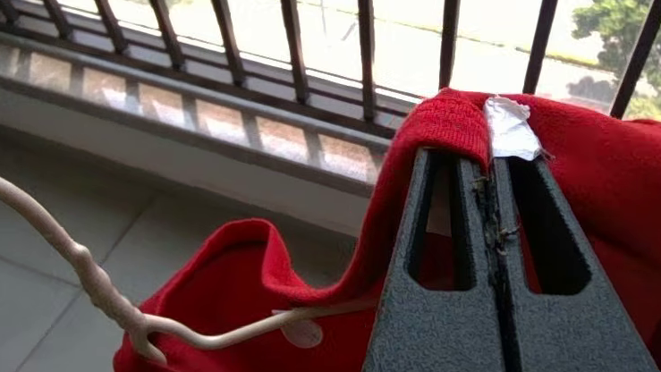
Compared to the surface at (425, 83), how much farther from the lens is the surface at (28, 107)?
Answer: 1.4 feet
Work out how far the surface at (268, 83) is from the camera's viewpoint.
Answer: 3.6 feet
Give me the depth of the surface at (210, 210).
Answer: 4.4 feet
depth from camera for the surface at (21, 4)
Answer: 4.2 feet
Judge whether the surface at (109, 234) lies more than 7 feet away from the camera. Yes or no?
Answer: no
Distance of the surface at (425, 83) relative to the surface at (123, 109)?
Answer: 1.9 feet
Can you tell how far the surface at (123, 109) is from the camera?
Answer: 3.9 feet
